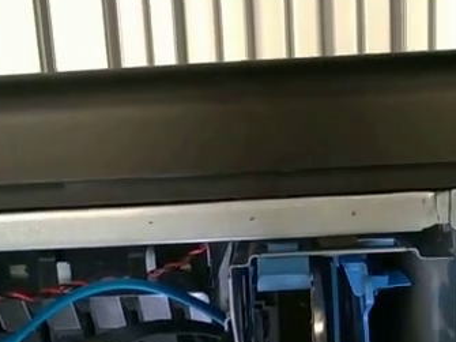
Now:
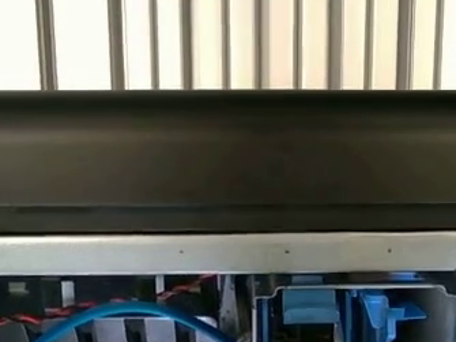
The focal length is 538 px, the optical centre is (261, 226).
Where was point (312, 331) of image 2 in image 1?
[289, 299]
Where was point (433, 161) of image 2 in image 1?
[393, 122]
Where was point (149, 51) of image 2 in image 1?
[143, 39]
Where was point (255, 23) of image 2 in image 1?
[246, 5]
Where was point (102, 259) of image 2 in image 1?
[78, 232]
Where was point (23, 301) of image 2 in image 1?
[22, 282]
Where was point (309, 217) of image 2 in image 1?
[273, 183]
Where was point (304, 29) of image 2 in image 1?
[295, 8]
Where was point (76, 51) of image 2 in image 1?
[74, 43]
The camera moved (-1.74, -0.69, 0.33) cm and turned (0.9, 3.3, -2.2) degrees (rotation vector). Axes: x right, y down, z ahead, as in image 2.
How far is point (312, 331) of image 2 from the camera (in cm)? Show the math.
In image 1: (289, 299)
Lens distortion: small
With the camera's turn undone = (289, 299) rotated by (-0.9, -3.3, 2.2) degrees = (255, 308)
Parallax in x = 255 - 312 = -57 px
Pixels from centre = 255 - 261 = -6 px
Depth = (focal length × move right - pixels from centre × move ahead) / parallax = (538 × (-1.74) - (-6) × 0.33) / (-57) = (-936.12 - (-1.98)) / (-57) = -934.14 / (-57) = 16.4 cm
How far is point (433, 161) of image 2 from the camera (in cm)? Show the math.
In image 1: (393, 122)
Lens distortion: small
With the camera's turn undone = (393, 122) rotated by (-0.9, -3.3, 2.2) degrees = (364, 136)
Parallax in x = 364 - 433 = -69 px
Pixels from centre = 364 - 261 = 103 px
Depth = (focal length × move right - pixels from centre × move ahead) / parallax = (538 × (-1.74) - 103 × 0.33) / (-69) = (-936.12 - 33.99) / (-69) = -970.11 / (-69) = 14.1 cm
